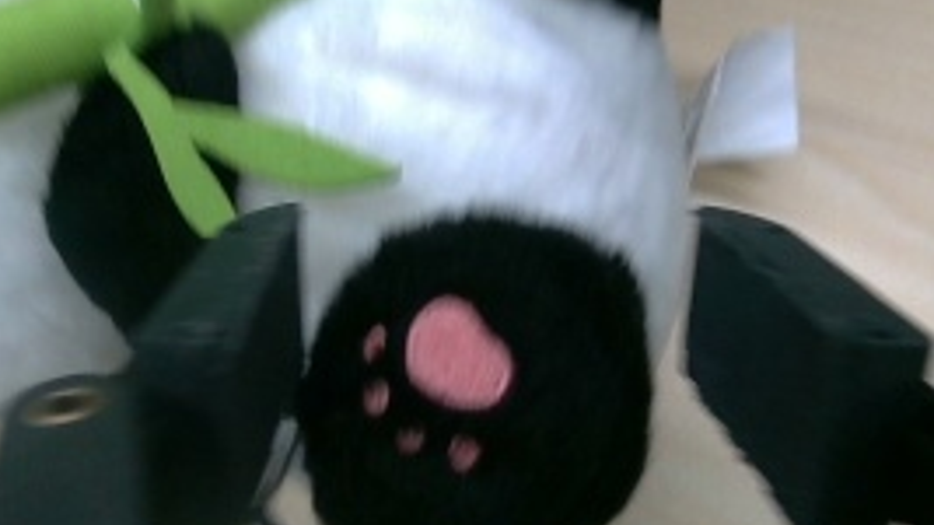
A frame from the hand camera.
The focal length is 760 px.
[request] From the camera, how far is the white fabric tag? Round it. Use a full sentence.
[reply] The range from the camera to the white fabric tag is 10 inches.
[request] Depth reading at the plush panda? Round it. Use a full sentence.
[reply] The estimated depth of the plush panda from the camera is 5 inches.
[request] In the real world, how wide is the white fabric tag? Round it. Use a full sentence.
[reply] The real-world width of the white fabric tag is close to 1 inch.
